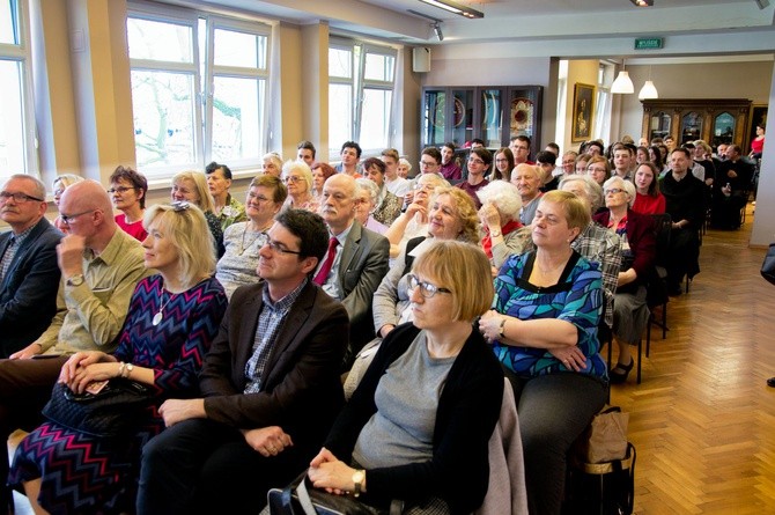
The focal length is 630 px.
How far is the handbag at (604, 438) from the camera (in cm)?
237.3
